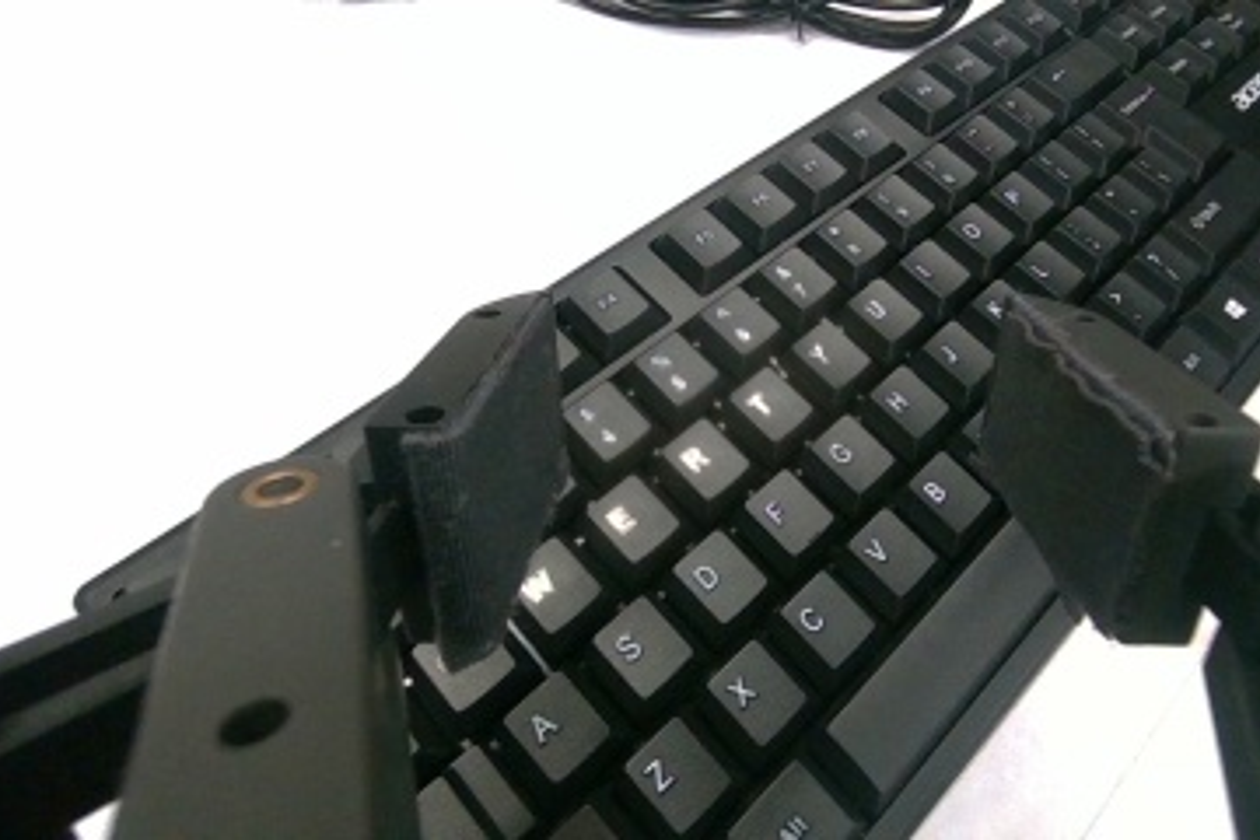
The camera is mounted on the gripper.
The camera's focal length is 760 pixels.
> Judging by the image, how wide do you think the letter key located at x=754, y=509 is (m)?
0.016 m
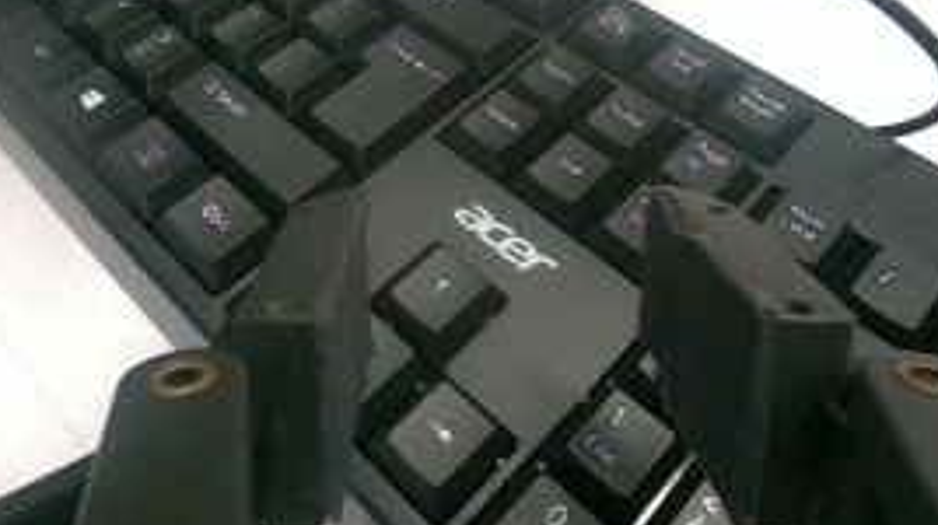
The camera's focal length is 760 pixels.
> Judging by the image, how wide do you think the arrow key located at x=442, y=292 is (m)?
0.018 m
